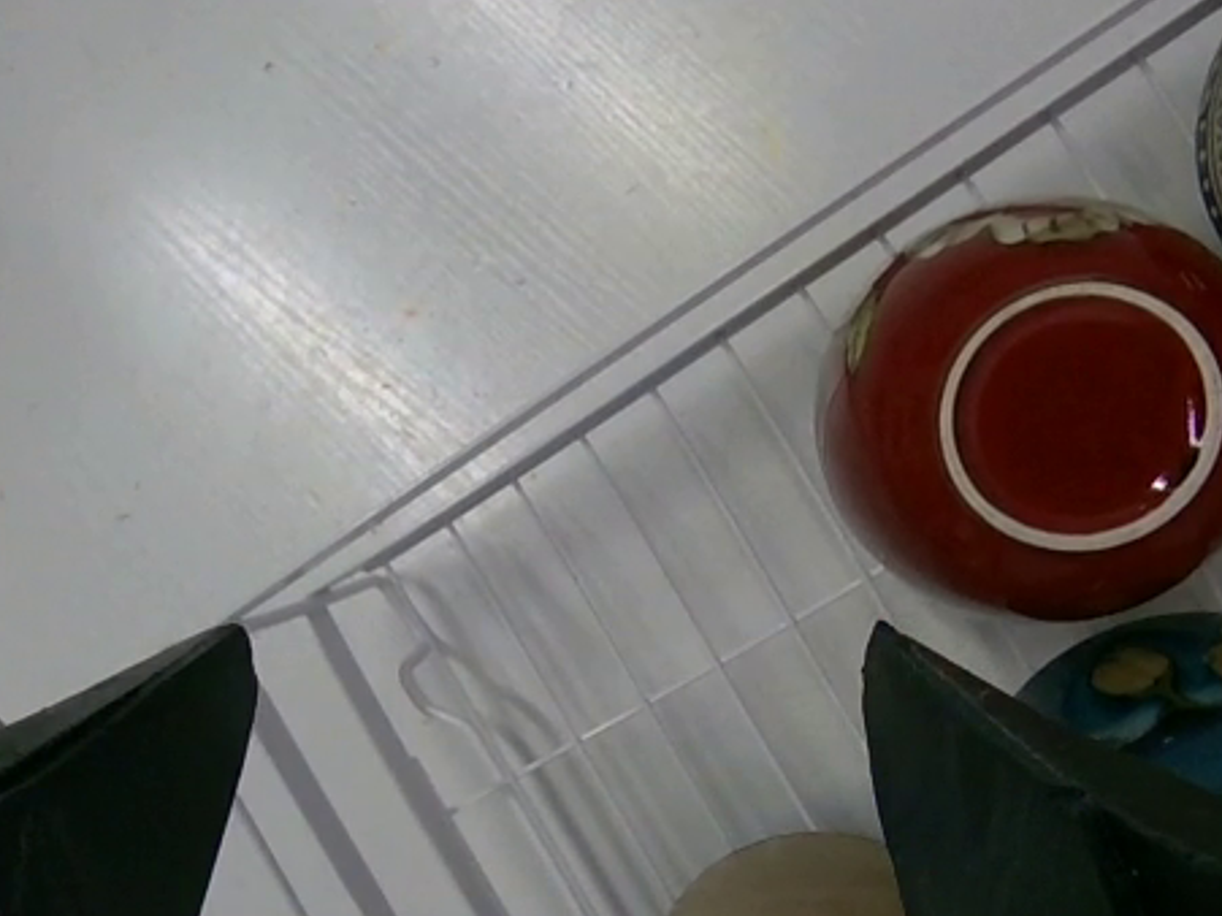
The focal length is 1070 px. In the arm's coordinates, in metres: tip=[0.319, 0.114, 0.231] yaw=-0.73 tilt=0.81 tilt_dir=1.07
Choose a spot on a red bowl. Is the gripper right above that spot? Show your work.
Red bowl: at (1052, 394)
Spot straight below the gripper: (735, 521)
Offset right in the picture ≈ 0.082 m
Offset up in the picture ≈ 0.039 m
Picture right, in the arm's axes = (cos(yaw), sin(yaw)) = (cos(-0.73), sin(-0.73)) = (0.745, -0.667)
Picture up, in the arm's axes = (-sin(yaw), cos(yaw)) = (0.667, 0.745)
Move = offset right · picture right + offset up · picture up = 0.082 · (0.745, -0.667) + 0.039 · (0.667, 0.745) = (0.087, -0.026) m
Goal = tip + move = (0.319, 0.114) + (0.087, -0.026) = (0.406, 0.088) m
Distance to move = √(0.087² + (-0.026)²) = 0.091 m
Lined up (within 0.02 m)? 0.091 ≥ 0.02, so no
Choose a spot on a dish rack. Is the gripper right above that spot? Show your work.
Dish rack: at (564, 678)
Spot straight below the gripper: (735, 521)
Offset right in the picture ≈ -0.061 m
Offset up in the picture ≈ -0.058 m
Picture right, in the arm's axes = (cos(yaw), sin(yaw)) = (cos(-0.73), sin(-0.73)) = (0.745, -0.667)
Picture up, in the arm's axes = (-sin(yaw), cos(yaw)) = (0.667, 0.745)
Move = offset right · picture right + offset up · picture up = -0.061 · (0.745, -0.667) + (-0.058) · (0.667, 0.745) = (-0.084, -0.003) m
Goal = tip + move = (0.319, 0.114) + (-0.084, -0.003) = (0.235, 0.111) m
Distance to move = √((-0.084)² + (-0.003)²) = 0.084 m
Lined up (within 0.02 m)? 0.084 ≥ 0.02, so no
